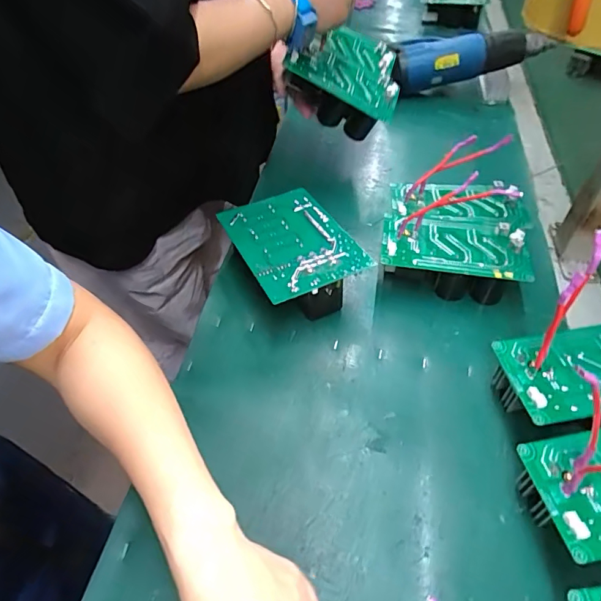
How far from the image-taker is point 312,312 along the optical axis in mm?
484

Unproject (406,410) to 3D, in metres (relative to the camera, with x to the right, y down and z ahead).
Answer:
(0.098, 0.102, 0.410)

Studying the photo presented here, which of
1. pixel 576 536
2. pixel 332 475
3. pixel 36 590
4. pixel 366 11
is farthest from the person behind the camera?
pixel 366 11

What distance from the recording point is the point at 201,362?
44.8 cm

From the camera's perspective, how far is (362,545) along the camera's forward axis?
13.46 inches

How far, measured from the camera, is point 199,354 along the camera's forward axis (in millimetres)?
454

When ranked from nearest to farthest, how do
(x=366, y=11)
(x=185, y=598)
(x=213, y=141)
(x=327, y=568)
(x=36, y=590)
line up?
(x=185, y=598) → (x=327, y=568) → (x=36, y=590) → (x=213, y=141) → (x=366, y=11)

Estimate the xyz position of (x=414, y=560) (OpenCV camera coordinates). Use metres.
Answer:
(0.086, 0.198, 0.335)

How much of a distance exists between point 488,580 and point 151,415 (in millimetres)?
274

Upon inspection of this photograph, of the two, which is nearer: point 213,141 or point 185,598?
point 185,598

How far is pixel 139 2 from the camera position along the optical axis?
1.102 ft

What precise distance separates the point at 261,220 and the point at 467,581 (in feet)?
1.26

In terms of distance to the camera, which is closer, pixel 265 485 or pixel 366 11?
pixel 265 485

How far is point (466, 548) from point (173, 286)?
1.837 feet

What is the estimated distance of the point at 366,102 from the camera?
558mm

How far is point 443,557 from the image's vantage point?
1.101ft

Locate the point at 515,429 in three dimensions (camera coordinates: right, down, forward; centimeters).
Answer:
(19.2, 11.5, 39.4)

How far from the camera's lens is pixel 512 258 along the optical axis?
1.510 feet

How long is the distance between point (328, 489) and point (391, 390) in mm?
111

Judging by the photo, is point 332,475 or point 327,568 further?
point 332,475

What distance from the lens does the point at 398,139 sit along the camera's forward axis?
2.387 ft

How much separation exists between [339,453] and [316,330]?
135 mm

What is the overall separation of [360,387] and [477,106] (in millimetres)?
612
